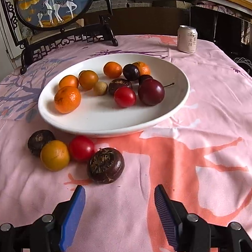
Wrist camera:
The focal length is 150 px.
I'm trying to tell which is farther from the camera, the dark round fruit at pixel 105,165 or the pink cloth at pixel 235,136.
The more distant is the pink cloth.

What's the actual width across the dark round fruit at pixel 105,165? (in cm)
About 3.7 centimeters across.

Next, the distance between the pink cloth at pixel 235,136 and the dark round fruit at pixel 105,165. (in cm)
They're about 18.4 centimeters apart.

